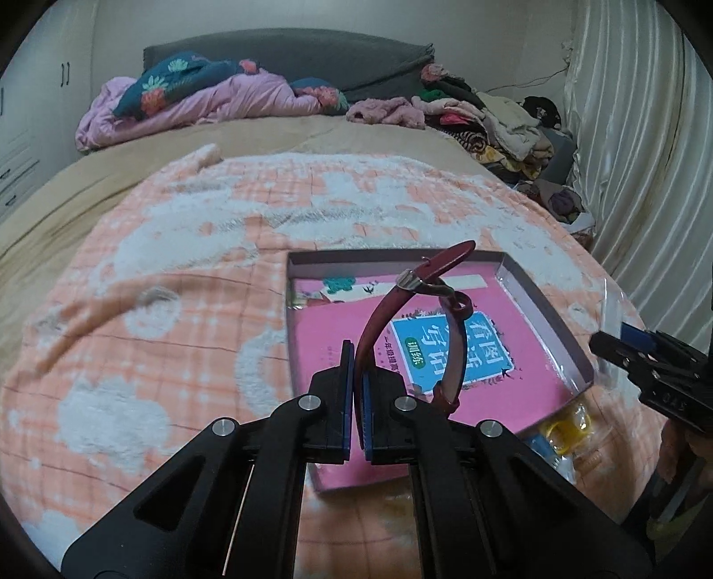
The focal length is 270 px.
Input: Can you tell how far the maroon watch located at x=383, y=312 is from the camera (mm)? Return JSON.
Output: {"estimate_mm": 94}
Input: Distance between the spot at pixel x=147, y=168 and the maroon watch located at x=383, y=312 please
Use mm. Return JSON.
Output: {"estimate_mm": 824}
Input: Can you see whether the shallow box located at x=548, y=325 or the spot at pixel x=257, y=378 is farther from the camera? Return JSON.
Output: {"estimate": "shallow box located at x=548, y=325"}
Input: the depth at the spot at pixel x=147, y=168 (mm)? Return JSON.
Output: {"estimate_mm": 557}
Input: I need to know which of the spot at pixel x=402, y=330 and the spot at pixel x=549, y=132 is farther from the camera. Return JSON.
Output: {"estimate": "spot at pixel x=549, y=132"}
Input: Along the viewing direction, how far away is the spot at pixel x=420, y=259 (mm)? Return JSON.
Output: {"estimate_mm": 327}
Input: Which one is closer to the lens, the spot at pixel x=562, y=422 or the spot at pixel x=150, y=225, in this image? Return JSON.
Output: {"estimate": "spot at pixel x=562, y=422"}
